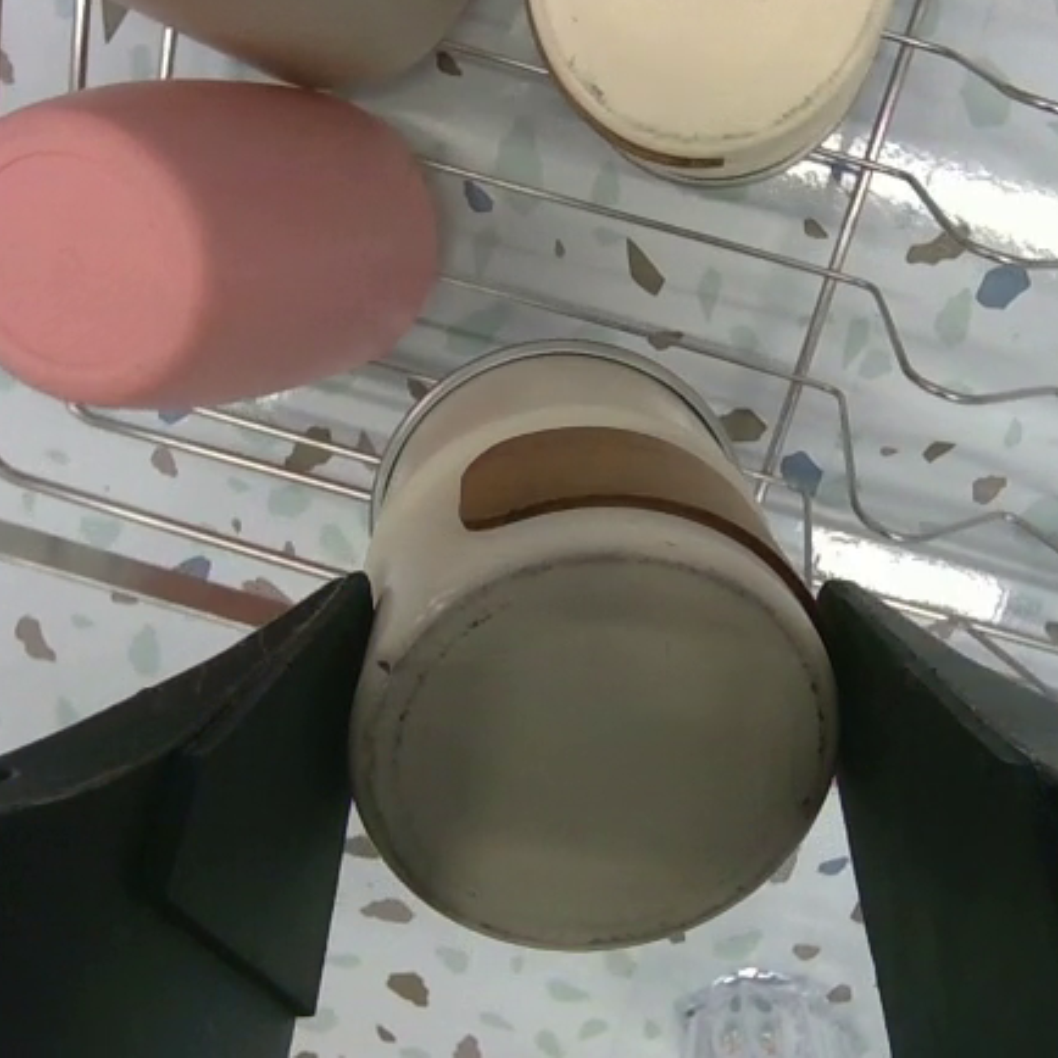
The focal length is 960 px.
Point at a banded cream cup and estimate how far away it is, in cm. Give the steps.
Position in the image: (588, 742)
Edges: (375, 628), (829, 670)
Size in the image = sqrt((829 - 375)^2 + (670 - 628)^2) = 456 px
Real size: about 5.6 cm
Distance from the camera = focal length * real size / size in the image = 960 * 5.6 / 456 = 11.8 cm
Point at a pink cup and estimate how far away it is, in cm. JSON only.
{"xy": [174, 242], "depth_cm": 16.5}
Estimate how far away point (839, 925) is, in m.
0.359
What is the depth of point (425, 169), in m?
0.287
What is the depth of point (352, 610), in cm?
13.3
